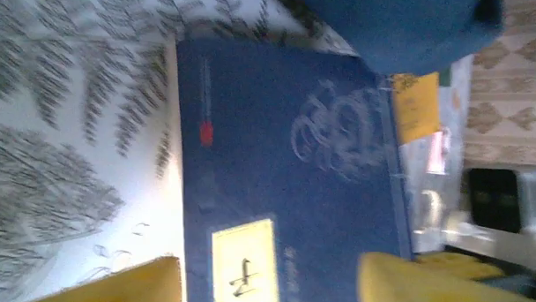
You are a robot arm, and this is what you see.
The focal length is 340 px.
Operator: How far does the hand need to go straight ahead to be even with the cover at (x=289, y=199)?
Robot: 6.4 cm.
